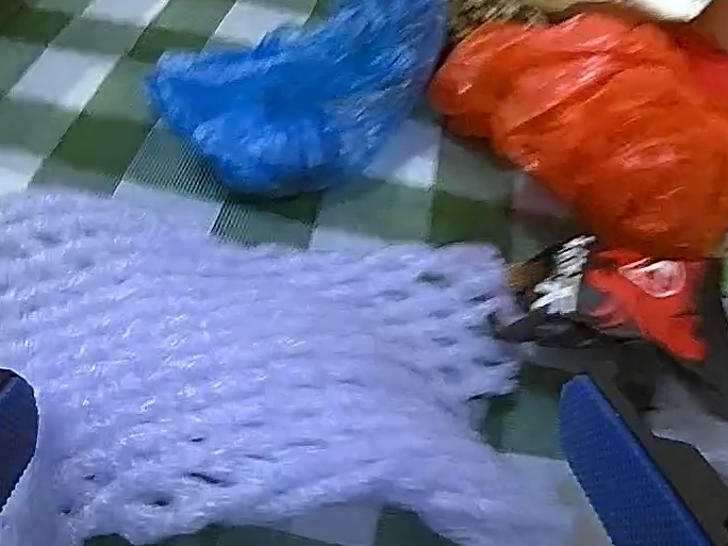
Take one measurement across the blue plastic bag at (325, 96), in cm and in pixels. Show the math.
Real size ≈ 5.1 cm
Edges: (291, 27), (363, 171)
Size in the image = √((363 − 291)² + (171 − 27)²) = 161 px
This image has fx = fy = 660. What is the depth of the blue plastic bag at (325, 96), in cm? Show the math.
Depth = focal length × real size / size in the image = 660 × 5.1 / 161 = 20.9 cm
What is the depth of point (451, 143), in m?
0.223
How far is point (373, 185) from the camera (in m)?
0.206
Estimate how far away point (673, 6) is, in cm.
22.1
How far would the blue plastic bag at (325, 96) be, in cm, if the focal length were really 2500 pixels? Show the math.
Depth = focal length × real size / size in the image = 2500 × 5.1 / 161 = 79.2 cm
